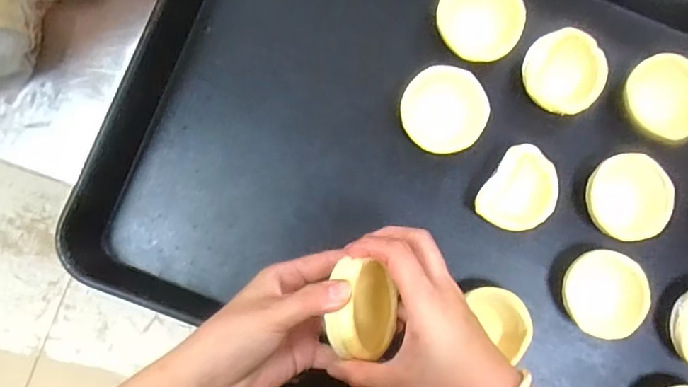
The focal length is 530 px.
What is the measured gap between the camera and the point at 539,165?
1.403 ft

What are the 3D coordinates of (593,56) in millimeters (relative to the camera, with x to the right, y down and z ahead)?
(213, -117, 436)

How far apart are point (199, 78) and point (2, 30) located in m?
0.137

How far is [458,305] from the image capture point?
1.038 feet

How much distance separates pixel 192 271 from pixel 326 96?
0.603 feet

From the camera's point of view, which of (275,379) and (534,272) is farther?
(534,272)

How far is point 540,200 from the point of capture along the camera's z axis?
0.426m

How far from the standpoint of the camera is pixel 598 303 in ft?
1.364

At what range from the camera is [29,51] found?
45.1 cm

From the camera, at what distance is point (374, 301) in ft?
1.232

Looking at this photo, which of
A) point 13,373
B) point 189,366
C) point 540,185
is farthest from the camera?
point 13,373

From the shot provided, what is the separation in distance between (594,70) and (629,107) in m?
0.047

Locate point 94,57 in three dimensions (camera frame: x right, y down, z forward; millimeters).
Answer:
(-210, -115, 477)

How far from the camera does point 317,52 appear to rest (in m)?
0.460

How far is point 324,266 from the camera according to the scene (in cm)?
36.5

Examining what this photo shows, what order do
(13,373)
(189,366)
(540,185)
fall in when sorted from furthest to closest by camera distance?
1. (13,373)
2. (540,185)
3. (189,366)

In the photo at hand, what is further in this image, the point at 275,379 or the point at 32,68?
the point at 32,68

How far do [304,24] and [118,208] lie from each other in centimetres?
21.8

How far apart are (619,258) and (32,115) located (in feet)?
1.629

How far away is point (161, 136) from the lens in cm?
46.0

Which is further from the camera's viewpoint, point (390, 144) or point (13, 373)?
point (13, 373)

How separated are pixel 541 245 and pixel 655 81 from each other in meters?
0.176

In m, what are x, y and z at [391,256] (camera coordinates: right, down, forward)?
(0.030, 0.039, 0.322)
